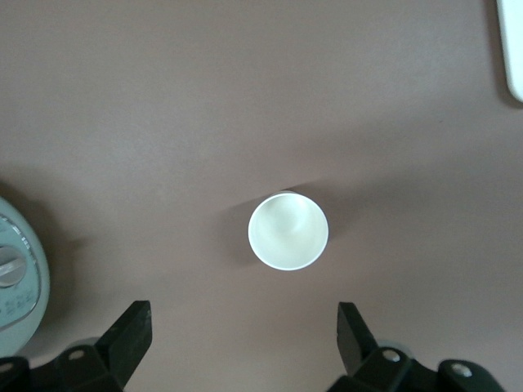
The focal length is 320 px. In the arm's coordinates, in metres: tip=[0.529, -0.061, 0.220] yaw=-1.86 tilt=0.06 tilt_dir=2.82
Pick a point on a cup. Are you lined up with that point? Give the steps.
Cup: at (288, 224)
Spot straight below the gripper: (254, 237)
Error right in the picture ≈ 0.039 m
Error up in the picture ≈ -0.001 m
Picture right, in the arm's axes = (cos(yaw), sin(yaw)) = (cos(-1.86), sin(-1.86)) = (-0.285, -0.958)
Picture up, in the arm's axes = (-sin(yaw), cos(yaw)) = (0.958, -0.285)
Move = error right × picture right + error up × picture up = 0.039 × (-0.285, -0.958) + (-0.001) × (0.958, -0.285) = (-0.012, -0.037) m
Target = tip + move = (0.529, -0.061) + (-0.012, -0.037) = (0.517, -0.098) m
Length of the move = √((-0.012)² + (-0.037)²) = 0.039 m
Lined up (within 0.02 m)? 0.039 ≥ 0.02, so no
